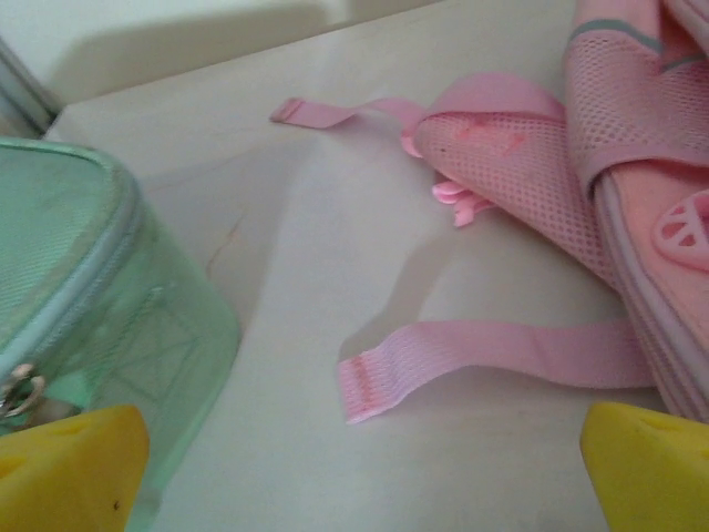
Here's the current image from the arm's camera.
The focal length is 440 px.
far object the spot at [630, 386] vs the mint-green case at [78, 288] = The spot at [630, 386]
far object the spot at [40, 142] vs the spot at [391, 177] = The spot at [391, 177]
far object the loose pink strap at [499, 353] vs the spot at [246, 202] = The spot at [246, 202]
far object the spot at [339, 72] vs the spot at [382, 474] = The spot at [339, 72]
Euclidean distance the mint-green case at [78, 288] to the spot at [246, 202] = 0.146 m
the spot at [660, 95] depth value = 0.177 m
